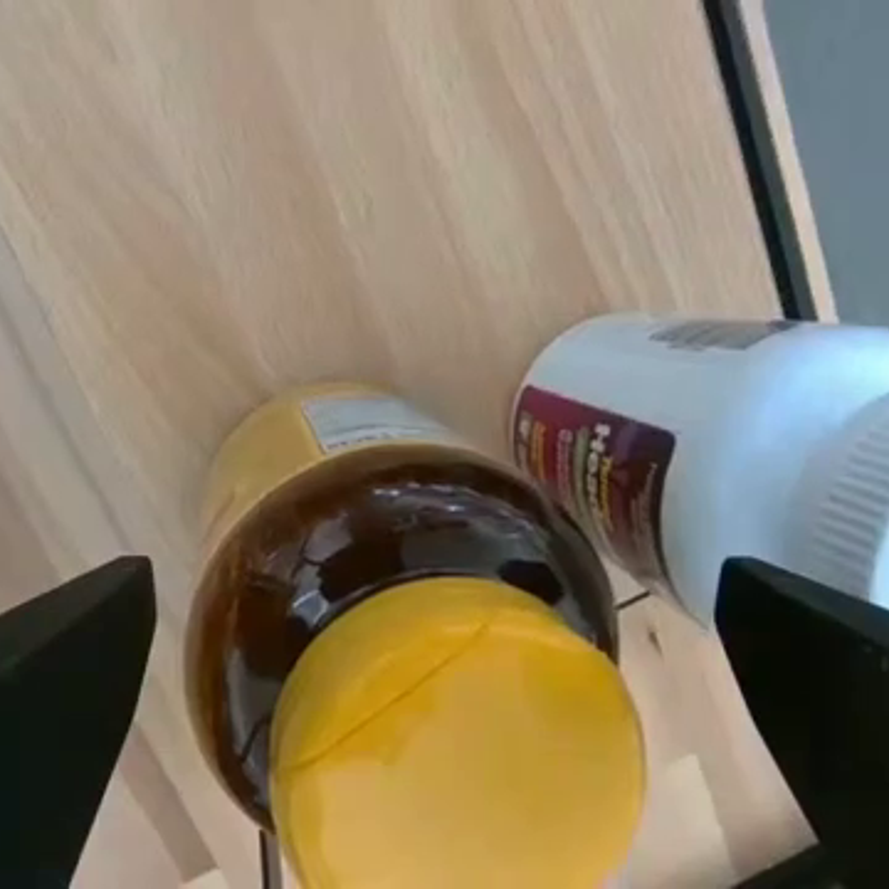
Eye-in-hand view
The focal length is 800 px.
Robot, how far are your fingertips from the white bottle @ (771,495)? Something like 6.1 cm.
